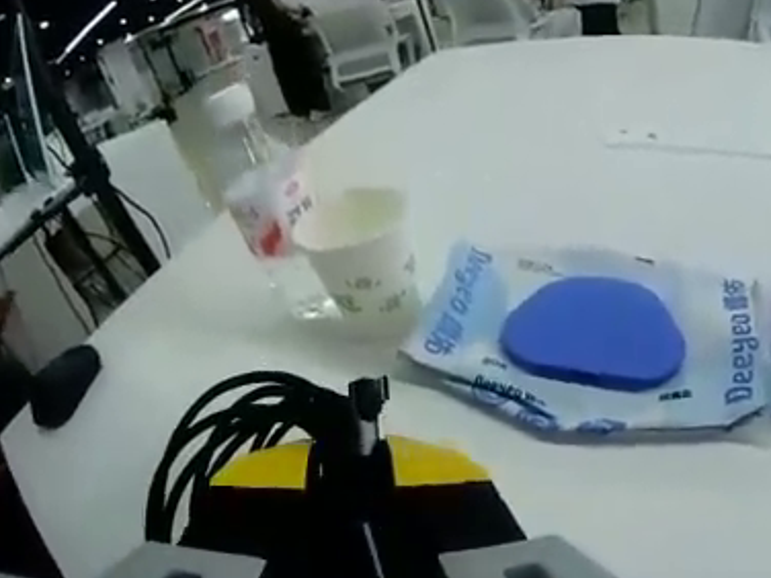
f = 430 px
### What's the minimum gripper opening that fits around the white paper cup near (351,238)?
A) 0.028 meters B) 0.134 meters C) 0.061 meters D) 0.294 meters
C) 0.061 meters

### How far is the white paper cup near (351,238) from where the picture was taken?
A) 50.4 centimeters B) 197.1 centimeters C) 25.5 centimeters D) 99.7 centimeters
C) 25.5 centimeters

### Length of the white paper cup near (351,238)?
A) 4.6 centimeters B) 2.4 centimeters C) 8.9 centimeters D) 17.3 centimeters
C) 8.9 centimeters

